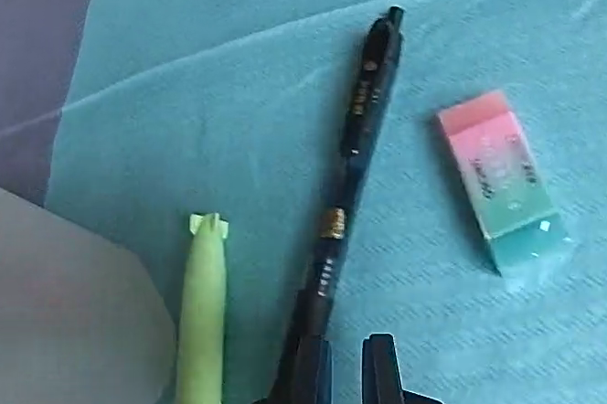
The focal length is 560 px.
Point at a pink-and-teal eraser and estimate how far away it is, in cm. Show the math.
Position in the image: (500, 180)
Edges: (466, 196), (537, 166)
Span in the image = √((537 − 466)² + (196 − 166)²) = 77 px
Actual span ≈ 2.0 cm
Distance from the camera = focal length × actual span / span in the image = 560 × 2.0 / 77 = 14.5 cm
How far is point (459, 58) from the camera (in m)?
0.17
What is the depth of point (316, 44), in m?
0.19
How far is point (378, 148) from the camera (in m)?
0.17
